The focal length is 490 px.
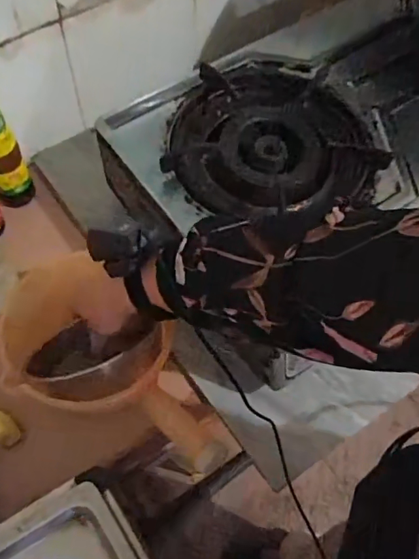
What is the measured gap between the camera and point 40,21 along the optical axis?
618 mm

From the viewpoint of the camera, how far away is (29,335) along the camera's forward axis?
2.041ft

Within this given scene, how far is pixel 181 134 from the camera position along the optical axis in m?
0.596

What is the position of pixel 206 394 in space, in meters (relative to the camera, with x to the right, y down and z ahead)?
(-0.005, 0.138, 0.565)

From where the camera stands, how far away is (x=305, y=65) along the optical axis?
2.156 ft

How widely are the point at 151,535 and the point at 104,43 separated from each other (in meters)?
0.921

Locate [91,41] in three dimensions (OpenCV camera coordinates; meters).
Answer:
(-0.153, -0.297, 0.674)

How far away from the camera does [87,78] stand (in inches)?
27.86

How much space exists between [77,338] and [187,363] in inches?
5.55

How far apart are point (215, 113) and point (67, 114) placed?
235 mm

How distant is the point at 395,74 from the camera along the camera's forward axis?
0.691m

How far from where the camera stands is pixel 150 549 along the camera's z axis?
0.991 meters

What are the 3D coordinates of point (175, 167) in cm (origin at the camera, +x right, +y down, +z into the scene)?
(-3.9, -11.8, 56.3)

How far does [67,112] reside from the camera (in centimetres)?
72.4

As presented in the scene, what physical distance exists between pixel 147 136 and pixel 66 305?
0.781ft

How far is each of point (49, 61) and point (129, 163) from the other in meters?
0.208

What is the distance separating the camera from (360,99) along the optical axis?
0.627 m
